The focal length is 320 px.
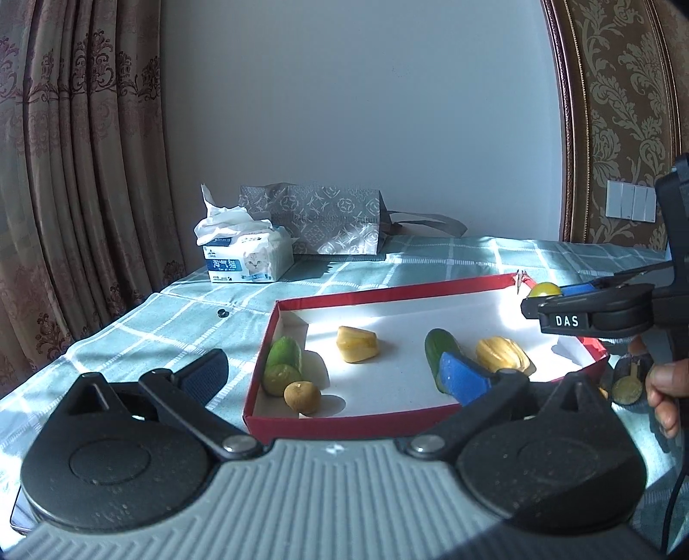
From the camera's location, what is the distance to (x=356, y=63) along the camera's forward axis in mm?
726

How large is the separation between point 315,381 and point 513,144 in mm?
731

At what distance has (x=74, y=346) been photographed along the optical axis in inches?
13.95

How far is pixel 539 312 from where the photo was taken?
19.4 cm

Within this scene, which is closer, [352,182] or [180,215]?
[352,182]

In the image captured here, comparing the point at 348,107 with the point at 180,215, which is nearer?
the point at 348,107

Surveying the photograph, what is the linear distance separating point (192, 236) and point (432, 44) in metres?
1.034

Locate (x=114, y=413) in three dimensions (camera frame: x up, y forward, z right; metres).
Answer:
(-0.036, 0.062, -0.056)

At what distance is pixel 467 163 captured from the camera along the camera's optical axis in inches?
28.65

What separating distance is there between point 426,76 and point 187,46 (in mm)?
833

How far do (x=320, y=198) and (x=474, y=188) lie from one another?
1.388ft

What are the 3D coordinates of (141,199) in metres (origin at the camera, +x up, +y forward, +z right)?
(0.243, 0.897, -0.632)

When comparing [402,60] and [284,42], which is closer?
[402,60]

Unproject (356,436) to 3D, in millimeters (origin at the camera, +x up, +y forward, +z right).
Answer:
(-119, 212, 16)

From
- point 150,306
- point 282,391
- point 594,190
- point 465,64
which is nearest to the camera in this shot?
point 282,391

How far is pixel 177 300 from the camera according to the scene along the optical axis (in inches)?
18.84

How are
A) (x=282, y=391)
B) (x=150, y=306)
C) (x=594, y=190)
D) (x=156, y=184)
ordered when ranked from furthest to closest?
(x=156, y=184)
(x=594, y=190)
(x=150, y=306)
(x=282, y=391)

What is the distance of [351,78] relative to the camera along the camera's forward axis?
0.749 meters

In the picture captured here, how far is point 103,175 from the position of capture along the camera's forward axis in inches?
28.67

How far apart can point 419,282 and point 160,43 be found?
1.267 metres

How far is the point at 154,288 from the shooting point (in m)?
0.976

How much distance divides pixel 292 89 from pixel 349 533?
3.178ft

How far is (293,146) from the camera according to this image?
2.879 feet
